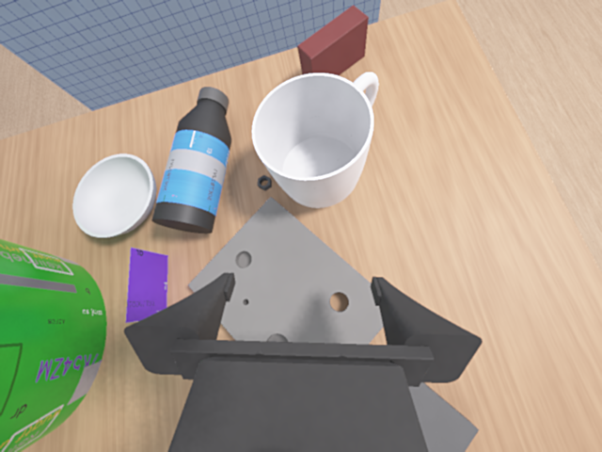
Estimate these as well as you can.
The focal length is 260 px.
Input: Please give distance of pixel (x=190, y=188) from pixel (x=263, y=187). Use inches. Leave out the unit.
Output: 3
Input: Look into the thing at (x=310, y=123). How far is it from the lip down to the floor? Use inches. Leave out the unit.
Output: 3
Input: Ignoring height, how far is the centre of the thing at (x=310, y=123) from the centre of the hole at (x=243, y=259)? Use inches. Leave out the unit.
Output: 4
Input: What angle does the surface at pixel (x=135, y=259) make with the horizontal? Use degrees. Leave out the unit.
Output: 90
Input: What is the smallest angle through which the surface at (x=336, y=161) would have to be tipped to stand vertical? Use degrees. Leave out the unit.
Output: 90
